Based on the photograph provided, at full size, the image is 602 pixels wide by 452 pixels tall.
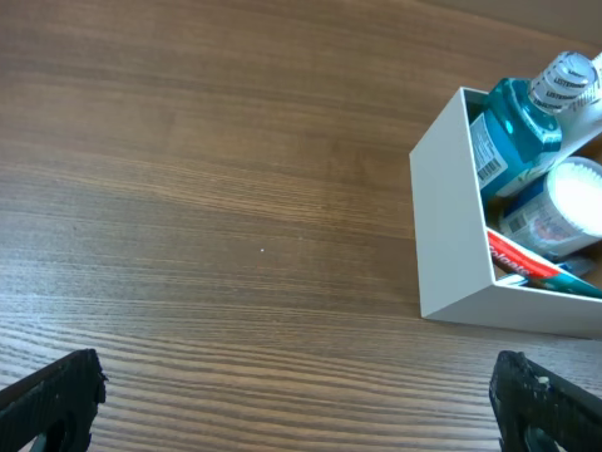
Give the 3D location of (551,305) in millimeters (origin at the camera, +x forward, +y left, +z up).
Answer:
(304, -187, -60)

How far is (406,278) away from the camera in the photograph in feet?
1.244

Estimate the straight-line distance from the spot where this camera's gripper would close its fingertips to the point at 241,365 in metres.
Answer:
0.236

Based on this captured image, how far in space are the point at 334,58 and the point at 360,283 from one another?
0.920 feet

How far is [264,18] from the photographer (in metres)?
0.493

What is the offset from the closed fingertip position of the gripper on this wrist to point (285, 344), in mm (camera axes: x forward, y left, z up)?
(234, 11, -62)

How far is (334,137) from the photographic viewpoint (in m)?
0.434

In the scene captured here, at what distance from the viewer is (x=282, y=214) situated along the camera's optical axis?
1.249 feet

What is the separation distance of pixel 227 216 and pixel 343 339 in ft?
0.483

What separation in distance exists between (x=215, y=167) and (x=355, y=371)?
222mm

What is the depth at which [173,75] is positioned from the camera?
0.425 meters

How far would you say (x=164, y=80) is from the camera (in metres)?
0.420

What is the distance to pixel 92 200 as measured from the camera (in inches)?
13.66

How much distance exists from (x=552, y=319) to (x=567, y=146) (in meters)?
0.141

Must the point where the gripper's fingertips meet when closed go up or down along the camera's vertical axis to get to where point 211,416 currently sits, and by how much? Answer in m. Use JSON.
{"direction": "down", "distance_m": 0.105}

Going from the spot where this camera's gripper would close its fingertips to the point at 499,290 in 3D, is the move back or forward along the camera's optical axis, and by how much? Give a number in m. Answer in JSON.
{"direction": "forward", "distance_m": 0.186}

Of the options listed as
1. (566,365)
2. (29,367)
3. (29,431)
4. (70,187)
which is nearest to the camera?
(29,431)

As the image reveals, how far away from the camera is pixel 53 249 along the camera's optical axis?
322mm

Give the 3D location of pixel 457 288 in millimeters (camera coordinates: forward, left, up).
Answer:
(314, -120, -48)

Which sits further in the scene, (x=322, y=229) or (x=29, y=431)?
(x=322, y=229)

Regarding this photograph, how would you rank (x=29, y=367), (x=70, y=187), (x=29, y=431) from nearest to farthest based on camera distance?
(x=29, y=431) → (x=29, y=367) → (x=70, y=187)

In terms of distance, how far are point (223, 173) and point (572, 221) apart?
312 millimetres

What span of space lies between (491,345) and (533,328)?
0.041m

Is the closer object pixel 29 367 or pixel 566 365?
pixel 29 367

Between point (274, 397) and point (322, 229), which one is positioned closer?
point (274, 397)

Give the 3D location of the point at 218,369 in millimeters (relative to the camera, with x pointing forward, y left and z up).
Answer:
(310, 63, -110)

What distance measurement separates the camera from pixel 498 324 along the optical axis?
0.364 meters
